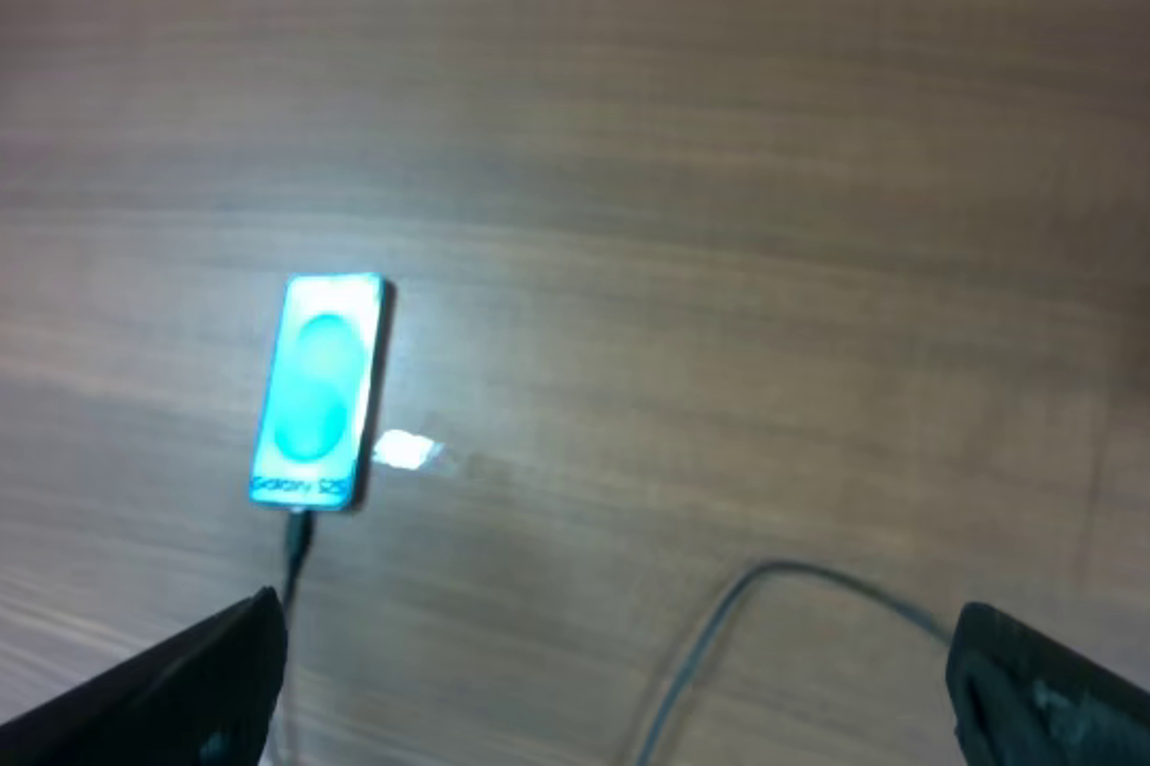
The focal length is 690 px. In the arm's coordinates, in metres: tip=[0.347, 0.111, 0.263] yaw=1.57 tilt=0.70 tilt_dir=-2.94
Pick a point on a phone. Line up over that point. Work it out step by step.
Phone: at (318, 415)
Where the gripper would land: (708, 579)
Gap right in the picture ≈ -0.231 m
Gap up in the picture ≈ 0.093 m
Picture right, in the arm's axes = (cos(yaw), sin(yaw)) = (cos(1.57), sin(1.57)) = (0.001, 1.000)
Picture up, in the arm's axes = (-sin(yaw), cos(yaw)) = (-1.000, 0.001)
Move = gap right × picture right + gap up × picture up = -0.231 × (0.001, 1.000) + 0.093 × (-1.000, 0.001) = (-0.093, -0.231) m
New position = tip + move = (0.347, 0.111) + (-0.093, -0.231) = (0.254, -0.120) m
Distance to move = √((-0.093)² + (-0.231)²) = 0.249 m
Lined up before the move (within 0.02 m)? 0.249 ≥ 0.02, so no
